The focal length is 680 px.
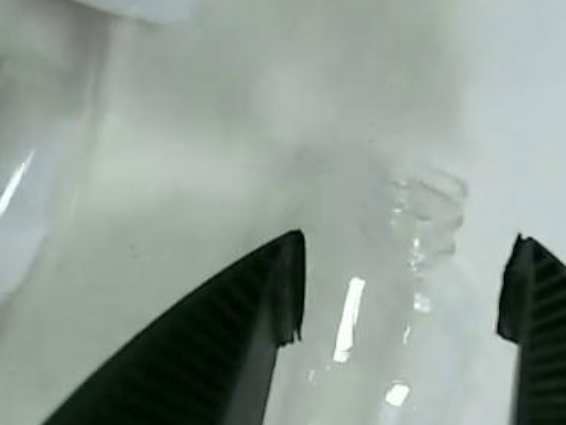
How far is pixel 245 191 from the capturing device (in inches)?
5.90

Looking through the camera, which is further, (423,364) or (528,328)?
(423,364)

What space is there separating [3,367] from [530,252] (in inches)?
4.87

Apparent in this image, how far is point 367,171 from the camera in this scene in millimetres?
147

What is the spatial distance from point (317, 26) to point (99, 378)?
79 mm

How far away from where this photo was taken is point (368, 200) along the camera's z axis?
0.149 metres

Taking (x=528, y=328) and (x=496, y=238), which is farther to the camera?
(x=496, y=238)

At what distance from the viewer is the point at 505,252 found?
0.152m

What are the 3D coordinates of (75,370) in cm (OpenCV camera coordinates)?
(-4.9, 3.7, 17.0)

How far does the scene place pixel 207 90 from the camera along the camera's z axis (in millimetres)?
143

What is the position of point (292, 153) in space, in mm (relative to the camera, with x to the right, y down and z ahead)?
(2, -13, 147)

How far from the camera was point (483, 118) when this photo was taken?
0.141 m

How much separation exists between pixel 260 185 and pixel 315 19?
0.037m

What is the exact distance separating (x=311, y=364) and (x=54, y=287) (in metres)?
0.061

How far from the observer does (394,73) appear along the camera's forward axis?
0.139m

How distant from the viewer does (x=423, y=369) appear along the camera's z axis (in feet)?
0.534

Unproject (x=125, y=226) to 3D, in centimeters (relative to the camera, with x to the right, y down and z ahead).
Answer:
(-3.4, 0.3, 15.4)

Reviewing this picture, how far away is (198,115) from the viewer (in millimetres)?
144
